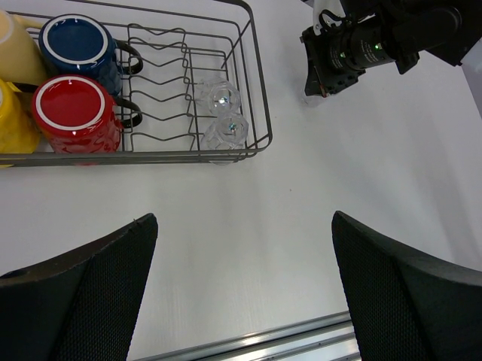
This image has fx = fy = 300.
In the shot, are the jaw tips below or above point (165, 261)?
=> above
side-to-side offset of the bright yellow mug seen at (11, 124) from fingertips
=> 25.4 cm left
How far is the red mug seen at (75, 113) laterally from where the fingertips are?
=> 18.8 cm left
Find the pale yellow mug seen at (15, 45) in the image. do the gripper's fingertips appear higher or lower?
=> lower
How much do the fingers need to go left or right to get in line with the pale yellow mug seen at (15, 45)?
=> 25.3 cm left
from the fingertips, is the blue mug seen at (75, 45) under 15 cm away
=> no
